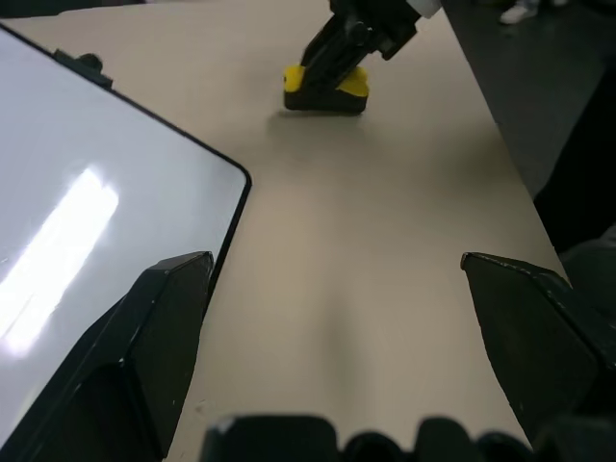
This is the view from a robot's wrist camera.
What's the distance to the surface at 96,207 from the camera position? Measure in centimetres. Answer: ~18.7 cm
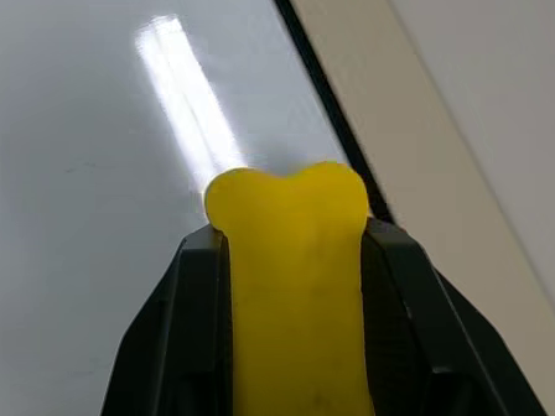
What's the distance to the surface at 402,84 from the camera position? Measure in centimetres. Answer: ~12.7 cm
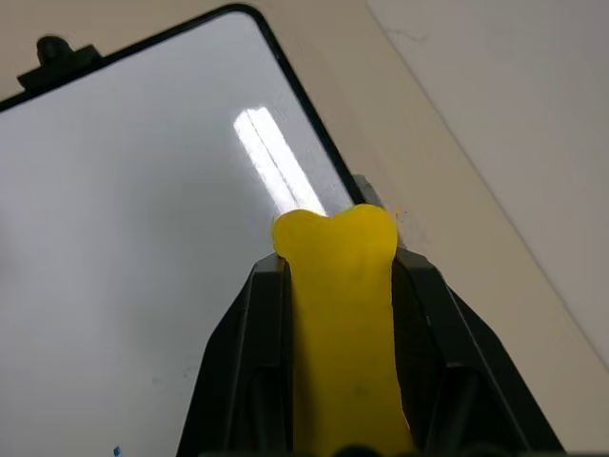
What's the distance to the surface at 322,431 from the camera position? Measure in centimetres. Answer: ~8.3 cm
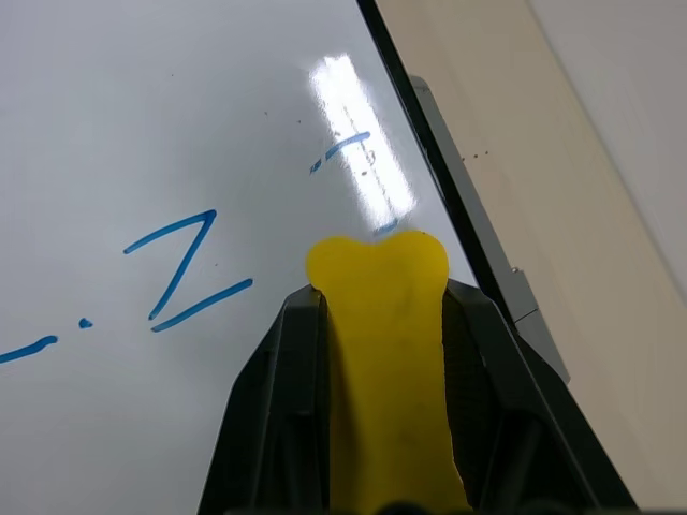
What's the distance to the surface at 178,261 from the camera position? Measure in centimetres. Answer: ~12.0 cm
